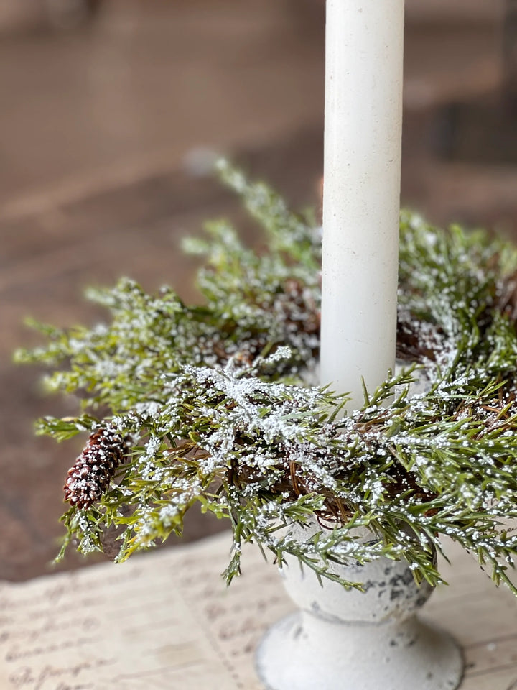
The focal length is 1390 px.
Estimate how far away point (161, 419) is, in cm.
41.7
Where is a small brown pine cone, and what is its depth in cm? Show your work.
Location: (95, 467)
Edges: (72, 505), (115, 431)
Apparent size = √((115 − 72)² + (505 − 431)²) = 86 px
True size ≈ 2.5 cm
Distance = focal length × true size ÷ apparent size = 1390 × 2.5 ÷ 86 = 40.4 cm
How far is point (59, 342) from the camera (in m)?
0.494
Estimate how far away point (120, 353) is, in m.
0.479
